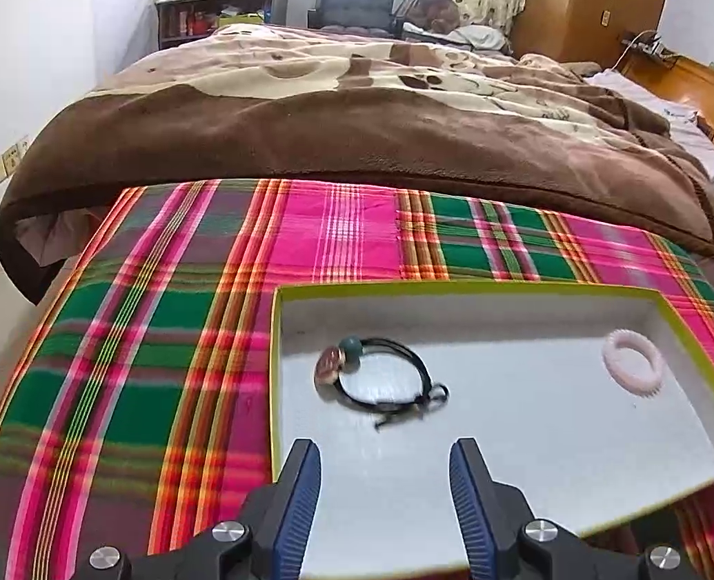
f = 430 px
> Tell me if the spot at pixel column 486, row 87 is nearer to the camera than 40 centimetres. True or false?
false
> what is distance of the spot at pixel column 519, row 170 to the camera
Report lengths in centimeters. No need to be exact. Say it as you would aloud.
sixty-eight centimetres
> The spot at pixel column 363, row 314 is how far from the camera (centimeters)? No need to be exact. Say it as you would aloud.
twenty-four centimetres
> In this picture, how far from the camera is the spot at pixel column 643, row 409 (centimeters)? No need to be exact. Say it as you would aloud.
twenty-two centimetres
